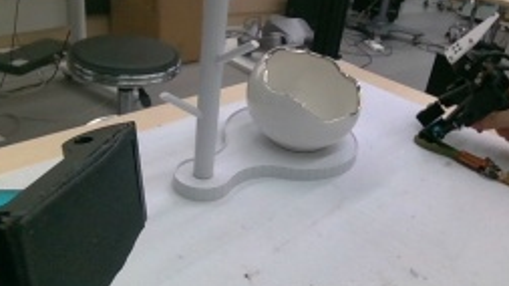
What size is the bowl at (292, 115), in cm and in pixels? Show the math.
Real size: about 13.5 cm
Edges: (248, 98), (359, 98)
Apparent size = 359 - 248 = 111 px
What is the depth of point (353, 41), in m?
3.655
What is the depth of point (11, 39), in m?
2.089
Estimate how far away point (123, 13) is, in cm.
243.4
